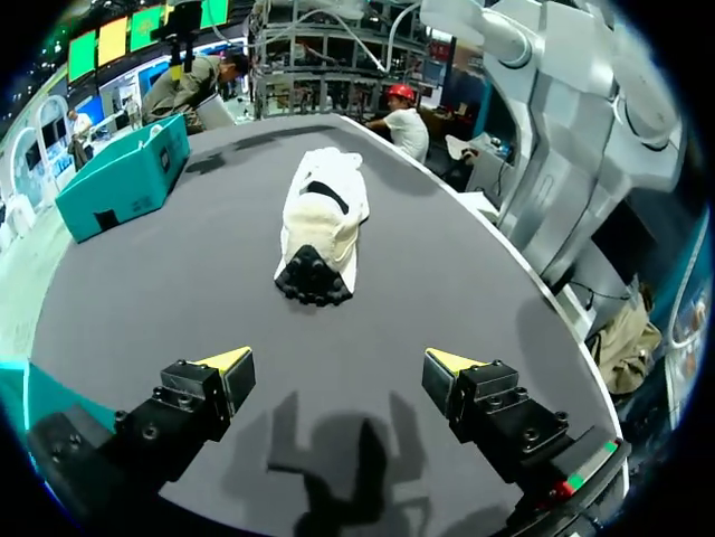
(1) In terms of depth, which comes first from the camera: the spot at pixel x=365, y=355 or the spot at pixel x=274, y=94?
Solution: the spot at pixel x=365, y=355
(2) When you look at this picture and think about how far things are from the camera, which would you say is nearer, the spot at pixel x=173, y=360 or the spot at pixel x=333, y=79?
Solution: the spot at pixel x=173, y=360
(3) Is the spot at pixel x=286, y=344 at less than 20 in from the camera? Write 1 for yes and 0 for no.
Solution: 1
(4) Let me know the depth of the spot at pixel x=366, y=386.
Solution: 8 in
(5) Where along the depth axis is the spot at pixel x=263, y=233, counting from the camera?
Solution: 13 in
